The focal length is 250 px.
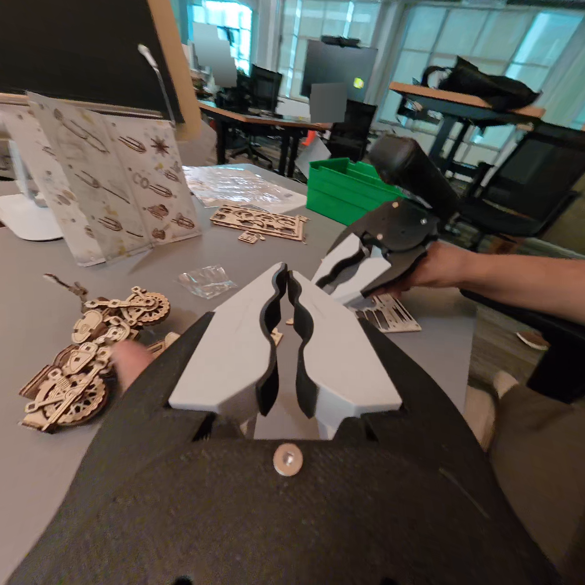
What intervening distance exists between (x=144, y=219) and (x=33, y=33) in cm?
20.0

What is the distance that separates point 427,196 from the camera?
216 mm

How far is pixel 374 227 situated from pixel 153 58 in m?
0.39

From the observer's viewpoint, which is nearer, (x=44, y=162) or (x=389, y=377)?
(x=389, y=377)

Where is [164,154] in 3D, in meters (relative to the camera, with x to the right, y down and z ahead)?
(-0.186, -0.201, 0.356)

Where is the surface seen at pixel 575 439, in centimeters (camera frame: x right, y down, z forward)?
(22.1, 11.5, 19.2)

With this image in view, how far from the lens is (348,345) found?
82 mm

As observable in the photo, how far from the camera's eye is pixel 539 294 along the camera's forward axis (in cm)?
29.4

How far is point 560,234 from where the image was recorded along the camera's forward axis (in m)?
3.16

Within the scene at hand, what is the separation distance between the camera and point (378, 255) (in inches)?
10.26

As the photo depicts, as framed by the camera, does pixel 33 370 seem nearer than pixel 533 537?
No

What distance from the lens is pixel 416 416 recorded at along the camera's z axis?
0.06 metres

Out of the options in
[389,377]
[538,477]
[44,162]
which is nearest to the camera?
[389,377]

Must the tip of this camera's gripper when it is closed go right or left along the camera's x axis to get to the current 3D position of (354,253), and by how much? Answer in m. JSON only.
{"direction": "right", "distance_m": 0.069}

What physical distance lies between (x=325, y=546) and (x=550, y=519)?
217 mm

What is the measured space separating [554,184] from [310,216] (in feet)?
6.97

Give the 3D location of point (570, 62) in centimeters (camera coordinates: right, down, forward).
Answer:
(437.6, -362.4, 385.9)

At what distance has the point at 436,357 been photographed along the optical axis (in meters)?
0.29

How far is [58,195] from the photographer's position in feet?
0.89

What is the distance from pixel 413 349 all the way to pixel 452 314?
12.2 cm

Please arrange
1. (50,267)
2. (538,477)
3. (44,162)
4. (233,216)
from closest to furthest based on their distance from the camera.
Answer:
(538,477)
(44,162)
(50,267)
(233,216)

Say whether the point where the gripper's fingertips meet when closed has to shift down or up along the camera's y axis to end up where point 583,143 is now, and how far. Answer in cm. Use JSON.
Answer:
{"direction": "up", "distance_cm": 93.9}

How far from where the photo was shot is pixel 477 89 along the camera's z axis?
122.5cm

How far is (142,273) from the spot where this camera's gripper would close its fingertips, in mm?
250

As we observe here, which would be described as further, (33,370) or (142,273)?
(142,273)

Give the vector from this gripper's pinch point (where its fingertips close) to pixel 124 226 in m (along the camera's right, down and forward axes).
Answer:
(-0.214, -0.069, 0.161)

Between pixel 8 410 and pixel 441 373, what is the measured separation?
1.260 feet
